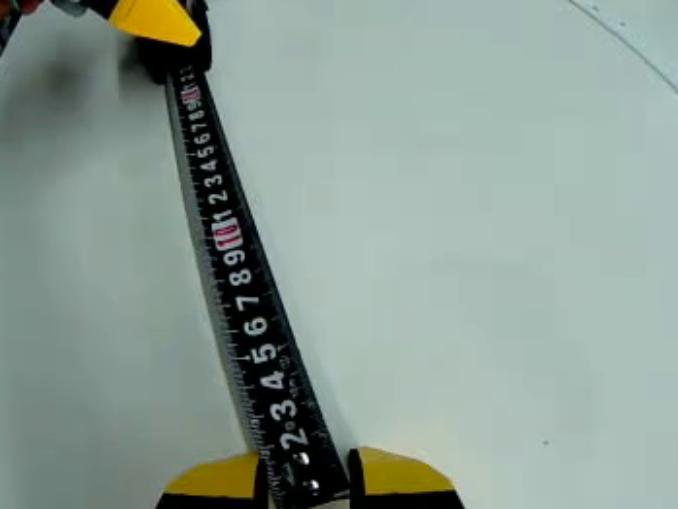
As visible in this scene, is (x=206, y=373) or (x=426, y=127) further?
(x=426, y=127)

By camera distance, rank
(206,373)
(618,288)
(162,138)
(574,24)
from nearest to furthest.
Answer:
(206,373) < (618,288) < (162,138) < (574,24)

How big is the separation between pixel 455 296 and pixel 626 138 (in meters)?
0.18

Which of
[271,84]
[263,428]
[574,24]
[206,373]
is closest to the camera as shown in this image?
[263,428]

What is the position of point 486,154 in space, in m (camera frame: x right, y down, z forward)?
(0.076, -0.051, 0.198)

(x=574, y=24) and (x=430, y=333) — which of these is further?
(x=574, y=24)

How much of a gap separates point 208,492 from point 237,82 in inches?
8.44

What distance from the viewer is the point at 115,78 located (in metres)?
0.23

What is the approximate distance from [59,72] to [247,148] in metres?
0.20

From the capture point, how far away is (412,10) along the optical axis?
0.28m

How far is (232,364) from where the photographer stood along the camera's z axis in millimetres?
128

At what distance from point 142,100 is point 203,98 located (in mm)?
50

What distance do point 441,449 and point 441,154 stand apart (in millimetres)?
136

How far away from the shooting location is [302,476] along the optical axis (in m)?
0.11

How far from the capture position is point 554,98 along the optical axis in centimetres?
22.9

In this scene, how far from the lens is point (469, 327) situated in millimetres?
151

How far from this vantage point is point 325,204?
7.01 inches

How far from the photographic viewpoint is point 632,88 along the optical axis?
25.1 centimetres

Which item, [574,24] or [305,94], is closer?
[305,94]

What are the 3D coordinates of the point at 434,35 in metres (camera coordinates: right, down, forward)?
(0.069, -0.154, 0.257)

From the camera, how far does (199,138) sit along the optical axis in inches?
7.33

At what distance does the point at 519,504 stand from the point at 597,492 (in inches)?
1.43

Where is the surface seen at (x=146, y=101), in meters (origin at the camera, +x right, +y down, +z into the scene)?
(-0.115, -0.093, 0.216)
